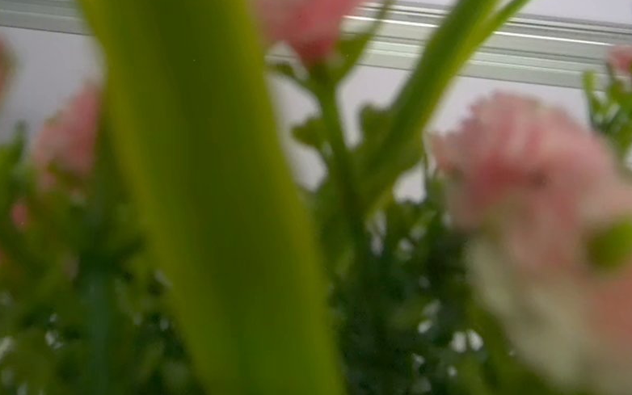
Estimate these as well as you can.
Prompt: Does the surface at (174, 123) lie beyond 0.08 m of the camera? Return JSON.
Response: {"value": false}

Prompt: What is the depth value of the surface at (113, 25)? (in metres) Return JSON.
Response: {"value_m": 0.040}

Prompt: Could you estimate how far the surface at (173, 123) is from the camera? (in metres) Return JSON.
Response: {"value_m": 0.042}

Prompt: Let me know the depth of the surface at (535, 57). (in metres) Return JSON.
Response: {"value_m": 0.331}

